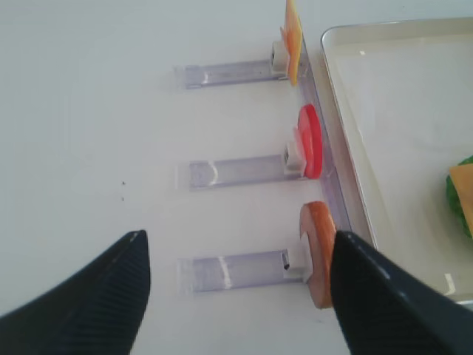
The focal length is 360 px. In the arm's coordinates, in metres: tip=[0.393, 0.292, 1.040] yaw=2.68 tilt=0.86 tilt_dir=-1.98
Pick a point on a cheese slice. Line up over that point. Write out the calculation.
Cheese slice: at (460, 173)
Going straight down, the gripper lands at: (253, 315)
Gap right in the picture ≈ 0.211 m
Gap up in the picture ≈ 0.125 m
Picture right, in the arm's axes = (cos(yaw), sin(yaw)) = (cos(2.68), sin(2.68)) = (-0.895, 0.445)
Picture up, in the arm's axes = (-sin(yaw), cos(yaw)) = (-0.445, -0.895)
Move = gap right × picture right + gap up × picture up = 0.211 × (-0.895, 0.445) + 0.125 × (-0.445, -0.895) = (-0.244, -0.018) m
Goal = tip + move = (0.393, 0.292) + (-0.244, -0.018) = (0.149, 0.274) m
Distance to move = √((-0.244)² + (-0.018)²) = 0.245 m
Lined up before the move (within 0.02 m)? 0.245 ≥ 0.02, so no
